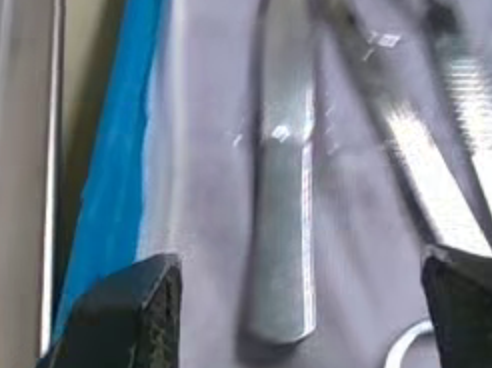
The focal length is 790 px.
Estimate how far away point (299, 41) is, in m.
0.162
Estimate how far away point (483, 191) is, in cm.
14.0
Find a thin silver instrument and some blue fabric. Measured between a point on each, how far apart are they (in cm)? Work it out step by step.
Thin silver instrument: at (283, 287), depth ~ 13.0 cm
Blue fabric: at (105, 243), depth ~ 12.6 cm
Gap in the image plane ~ 3.0 cm
Depth gap = 13.0 - 12.6 = 0.4 cm
Straight-line distance = sqrt(gap in the image plane**2 + depth gap**2) = sqrt(3.0**2 + 0.4**2) = 3.0 cm
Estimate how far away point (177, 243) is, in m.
0.134
